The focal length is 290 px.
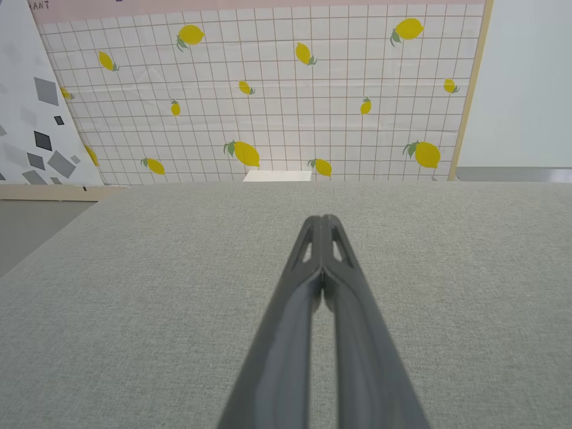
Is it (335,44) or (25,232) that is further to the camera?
(25,232)

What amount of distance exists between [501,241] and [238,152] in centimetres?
84.9

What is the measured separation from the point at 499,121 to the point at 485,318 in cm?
104.0

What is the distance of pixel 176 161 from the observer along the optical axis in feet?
3.506

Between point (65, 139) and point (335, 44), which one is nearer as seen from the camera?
point (335, 44)

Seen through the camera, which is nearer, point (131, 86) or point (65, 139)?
point (131, 86)

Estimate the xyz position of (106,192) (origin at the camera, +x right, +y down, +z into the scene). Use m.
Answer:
(-0.705, -0.087, 1.189)

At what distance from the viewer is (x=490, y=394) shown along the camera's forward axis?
18.5cm

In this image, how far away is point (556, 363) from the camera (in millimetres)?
193

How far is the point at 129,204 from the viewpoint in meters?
0.473

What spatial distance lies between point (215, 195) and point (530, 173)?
4.057 ft

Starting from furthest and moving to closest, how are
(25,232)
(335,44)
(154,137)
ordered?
(25,232)
(154,137)
(335,44)

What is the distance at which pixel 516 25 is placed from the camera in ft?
2.630

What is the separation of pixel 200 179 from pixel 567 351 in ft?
3.501

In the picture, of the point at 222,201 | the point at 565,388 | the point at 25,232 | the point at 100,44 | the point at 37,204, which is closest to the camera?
the point at 565,388

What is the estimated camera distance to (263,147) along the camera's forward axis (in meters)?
0.985

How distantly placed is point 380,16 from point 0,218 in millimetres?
1599

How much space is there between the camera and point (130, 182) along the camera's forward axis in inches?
45.06

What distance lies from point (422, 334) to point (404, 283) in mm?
53

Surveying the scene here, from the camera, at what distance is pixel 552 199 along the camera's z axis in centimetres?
36.9

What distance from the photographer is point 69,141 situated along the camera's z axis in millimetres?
1090

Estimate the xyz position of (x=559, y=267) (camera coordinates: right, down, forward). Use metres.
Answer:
(0.269, 0.053, 0.262)

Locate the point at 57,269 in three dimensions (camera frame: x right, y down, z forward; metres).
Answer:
(-0.263, 0.063, 0.350)
